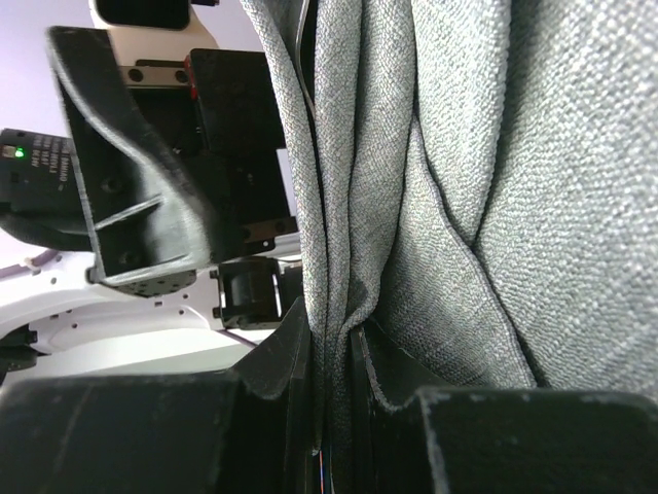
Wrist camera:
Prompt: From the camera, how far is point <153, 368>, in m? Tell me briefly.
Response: Point <153, 368> is at a depth of 0.747 metres.

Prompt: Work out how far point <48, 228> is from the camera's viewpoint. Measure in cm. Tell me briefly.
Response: The camera is separated from point <48, 228> by 22.4 centimetres.

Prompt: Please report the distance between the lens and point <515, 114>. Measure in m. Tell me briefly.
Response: Point <515, 114> is at a depth of 0.072 metres.

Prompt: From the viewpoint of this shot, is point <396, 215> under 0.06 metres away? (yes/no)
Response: No.

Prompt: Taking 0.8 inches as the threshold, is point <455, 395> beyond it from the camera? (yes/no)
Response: Yes.

